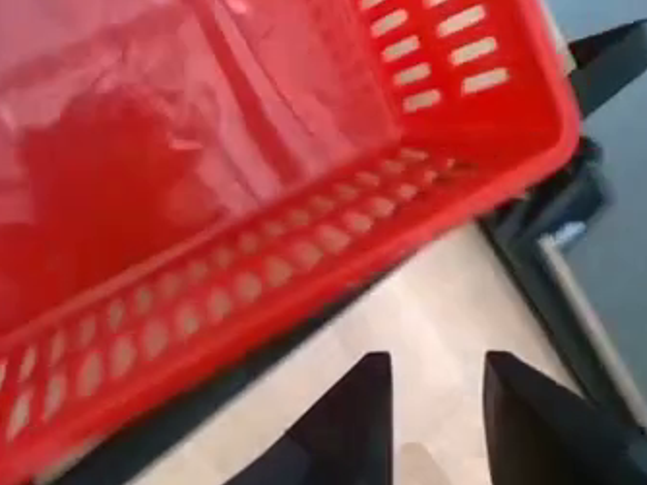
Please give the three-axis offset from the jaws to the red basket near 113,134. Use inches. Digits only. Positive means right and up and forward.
[-4.7, 0.7, 7.0]
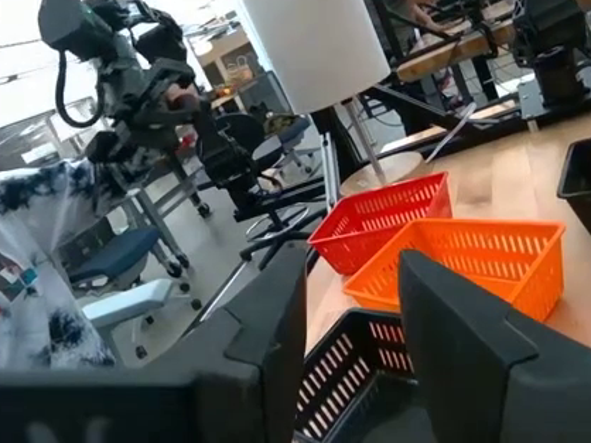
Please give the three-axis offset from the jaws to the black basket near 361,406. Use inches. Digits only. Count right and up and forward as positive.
[0.9, -8.6, 6.5]
